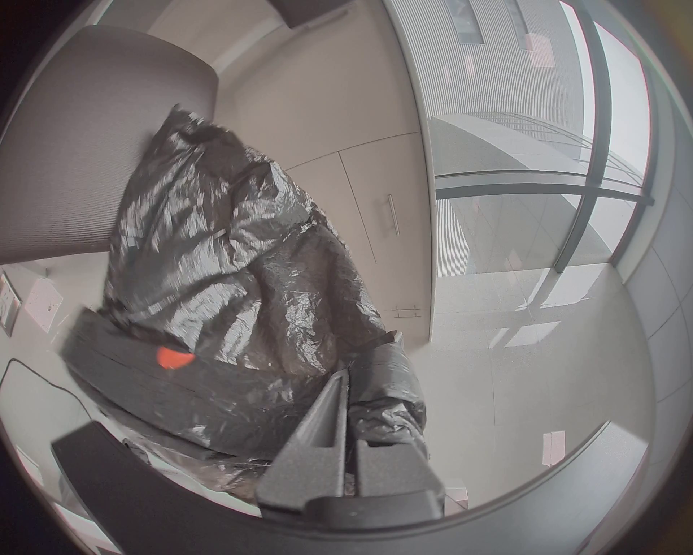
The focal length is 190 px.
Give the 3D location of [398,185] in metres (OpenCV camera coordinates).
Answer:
(0.149, -0.265, 0.490)

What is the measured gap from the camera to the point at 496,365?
2.991 ft

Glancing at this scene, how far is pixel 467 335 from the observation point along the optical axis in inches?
43.98

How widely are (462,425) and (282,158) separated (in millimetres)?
1502

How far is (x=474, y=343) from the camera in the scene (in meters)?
1.060

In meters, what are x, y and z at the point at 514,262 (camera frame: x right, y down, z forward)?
(1.315, -0.120, 1.149)

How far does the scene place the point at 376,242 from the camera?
669mm

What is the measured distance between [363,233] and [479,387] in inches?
44.55

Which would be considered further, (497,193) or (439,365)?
(439,365)

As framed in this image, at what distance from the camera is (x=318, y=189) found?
551 millimetres

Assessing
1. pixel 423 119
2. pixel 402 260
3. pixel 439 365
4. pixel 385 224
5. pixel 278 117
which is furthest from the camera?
pixel 439 365

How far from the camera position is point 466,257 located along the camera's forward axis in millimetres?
1226

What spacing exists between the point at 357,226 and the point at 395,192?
17.6 centimetres

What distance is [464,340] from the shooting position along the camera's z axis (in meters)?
1.104

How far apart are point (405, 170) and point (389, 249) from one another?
11.71 inches

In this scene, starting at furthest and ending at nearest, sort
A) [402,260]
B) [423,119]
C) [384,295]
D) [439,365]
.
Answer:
[439,365], [384,295], [402,260], [423,119]

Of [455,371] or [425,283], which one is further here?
[455,371]

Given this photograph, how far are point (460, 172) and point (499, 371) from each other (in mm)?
1215

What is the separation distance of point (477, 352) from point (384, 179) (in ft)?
3.929

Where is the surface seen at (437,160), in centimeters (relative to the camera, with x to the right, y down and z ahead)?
(49.3, -63.5, 84.1)

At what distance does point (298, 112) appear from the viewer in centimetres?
37.4

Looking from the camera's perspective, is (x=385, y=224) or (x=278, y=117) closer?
(x=278, y=117)

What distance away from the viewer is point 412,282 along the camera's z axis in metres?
0.795
